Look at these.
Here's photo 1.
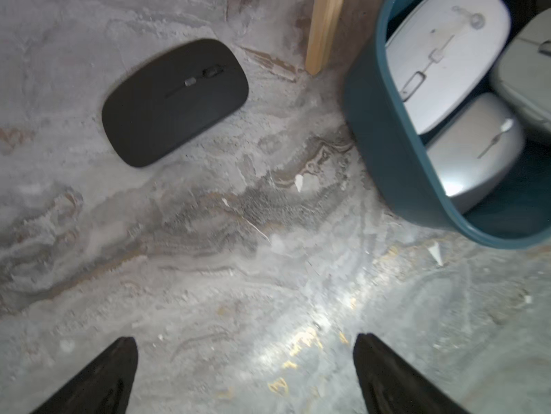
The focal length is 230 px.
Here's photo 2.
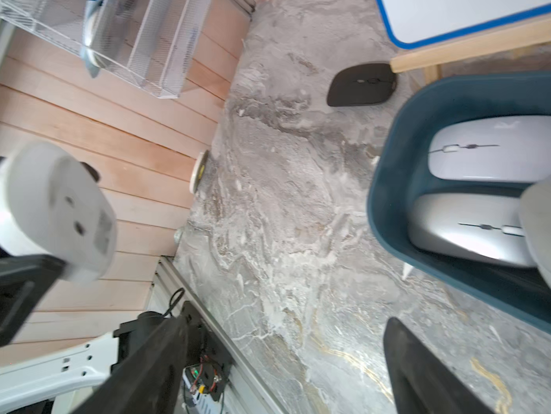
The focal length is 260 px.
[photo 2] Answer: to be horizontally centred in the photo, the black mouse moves left.
